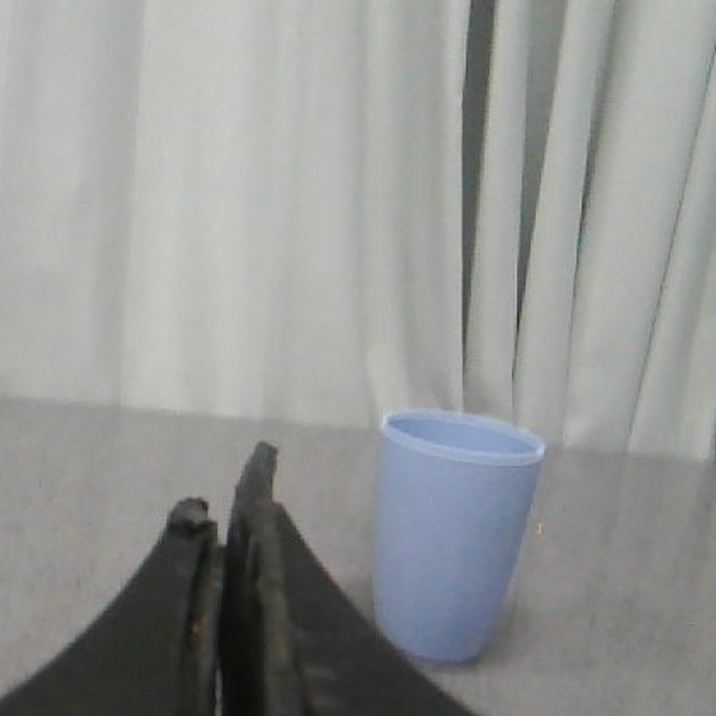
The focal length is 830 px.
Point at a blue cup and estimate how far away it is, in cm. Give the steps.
Position in the image: (458, 471)
Endpoints: (377, 519), (516, 554)
Span in pixels = √((516 − 377)² + (554 − 519)²) = 143 px
Actual span ≈ 6.6 cm
Distance = focal length × actual span / span in pixels = 830 × 6.6 / 143 = 38.3 cm
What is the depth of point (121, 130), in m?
0.759
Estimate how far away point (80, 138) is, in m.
0.757
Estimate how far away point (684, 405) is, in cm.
86.6
